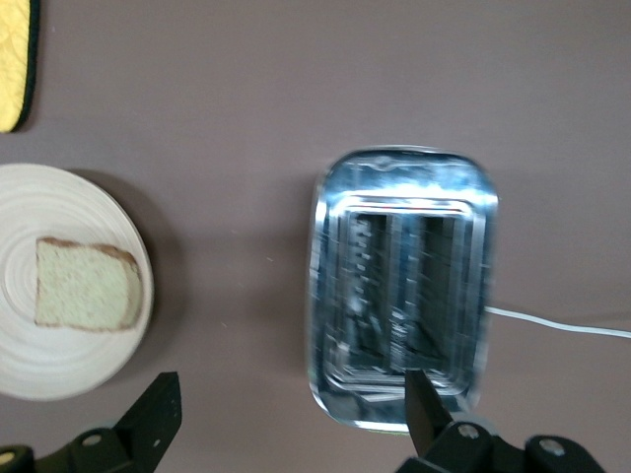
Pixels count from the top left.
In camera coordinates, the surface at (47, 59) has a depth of 49.3cm.
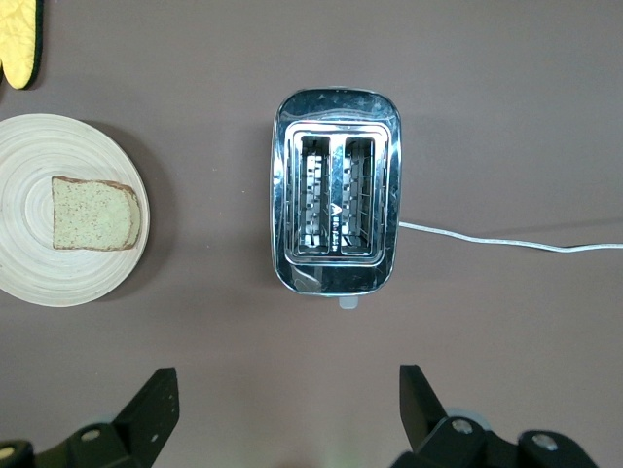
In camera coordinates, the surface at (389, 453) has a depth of 69.2cm.
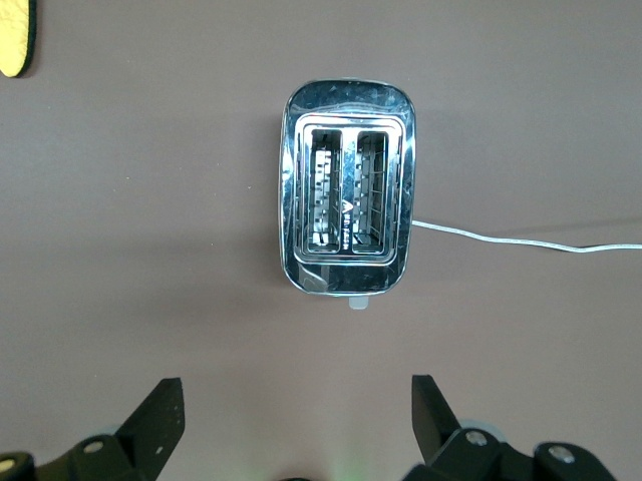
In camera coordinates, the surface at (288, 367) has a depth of 66.6cm.
